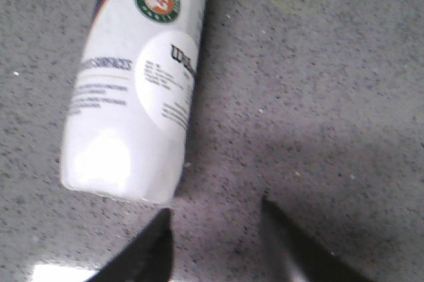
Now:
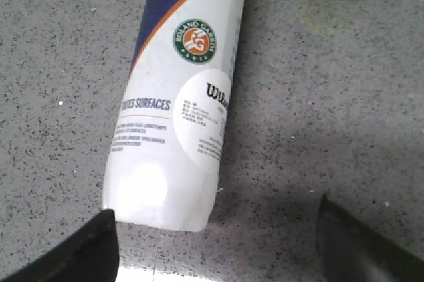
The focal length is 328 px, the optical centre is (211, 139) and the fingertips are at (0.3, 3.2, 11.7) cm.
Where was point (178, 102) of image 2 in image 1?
[139, 62]
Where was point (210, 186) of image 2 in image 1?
[176, 155]
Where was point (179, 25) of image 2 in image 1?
out of view
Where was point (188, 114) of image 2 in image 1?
[151, 76]
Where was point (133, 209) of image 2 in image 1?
[92, 177]
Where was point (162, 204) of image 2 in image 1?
[124, 170]
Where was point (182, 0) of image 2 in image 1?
out of view
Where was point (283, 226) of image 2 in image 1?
[251, 200]
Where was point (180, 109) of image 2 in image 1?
[142, 70]
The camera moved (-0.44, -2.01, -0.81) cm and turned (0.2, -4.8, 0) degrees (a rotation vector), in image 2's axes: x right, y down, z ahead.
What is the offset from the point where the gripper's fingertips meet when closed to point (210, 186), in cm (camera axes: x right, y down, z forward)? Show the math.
Match in image 1: (176, 155)
Lens distortion: small
Corrected for the turn = (176, 155) rotated by (-0.2, 4.8, 0) degrees = (204, 156)
Shift in y = 156 - 186 = -30 px
Pixels from centre = 156 - 139 = 17 px
Depth = (focal length * move down - pixels from centre * move ahead) / shift = (328 * (-2.01) - 17 * (-0.81)) / (-30) = (-659.28 - (-13.77)) / (-30) = -645.51 / (-30) = 21.5 cm
Right of the camera = (x - centre x) * depth / focal length = (210 - 211) * 21.5 / 328 = -0.1 cm
Down from the camera = (y - centre y) * depth / focal length = (186 - 139) * 21.5 / 328 = 3.1 cm
From the fingertips = (right, down, depth) - fingertips = (-0.1, 3.1, 21.5) - (0.3, 3.2, 11.7) = (-0.4, -0.1, 9.8) cm
Between the fingers? no
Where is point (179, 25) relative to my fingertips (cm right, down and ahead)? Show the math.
Match in image 1: out of view, so can't triangulate
Depth ≈ 21.4 cm
Right of the camera = (x - centre x) * depth / focal length = (179 - 211) * 21.4 / 328 = -2.1 cm
Down from the camera = (y - centre y) * depth / focal length = (25 - 139) * 21.4 / 328 = -7.4 cm
From the fingertips = (right, down, depth) - fingertips = (-2.1, -7.4, 21.4) - (0.3, 3.2, 11.7) = (-2.4, -10.6, 9.7) cm
Between the fingers? no
